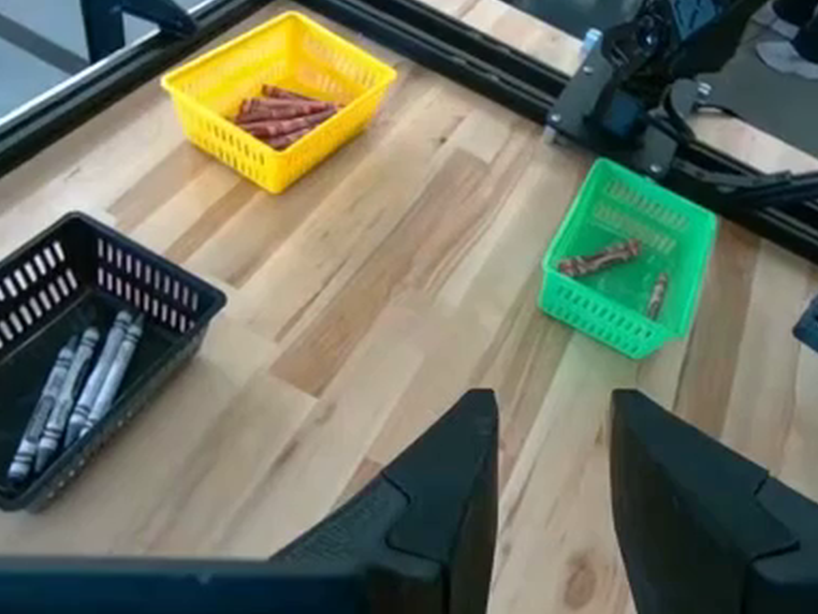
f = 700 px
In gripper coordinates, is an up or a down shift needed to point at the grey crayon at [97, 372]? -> down
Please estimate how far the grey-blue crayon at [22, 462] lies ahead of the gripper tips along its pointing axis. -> 21.9 centimeters
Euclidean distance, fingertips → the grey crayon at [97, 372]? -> 38.4 centimeters
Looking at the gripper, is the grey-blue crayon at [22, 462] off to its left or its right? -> left
